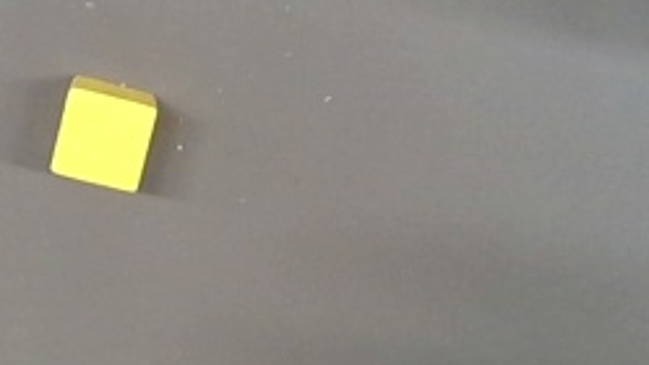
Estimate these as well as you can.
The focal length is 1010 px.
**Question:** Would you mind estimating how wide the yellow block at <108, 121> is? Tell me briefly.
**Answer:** The width of the yellow block at <108, 121> is 49 millimetres.

